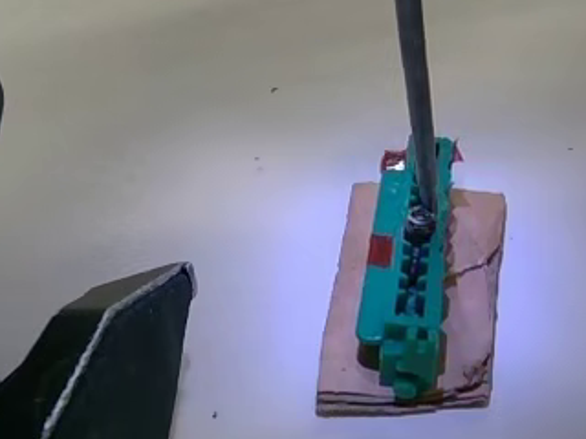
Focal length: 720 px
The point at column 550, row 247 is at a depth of 130 millimetres.
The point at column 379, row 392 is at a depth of 114 millimetres.
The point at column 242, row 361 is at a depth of 123 millimetres.
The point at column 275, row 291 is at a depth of 133 millimetres.
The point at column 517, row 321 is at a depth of 120 millimetres.
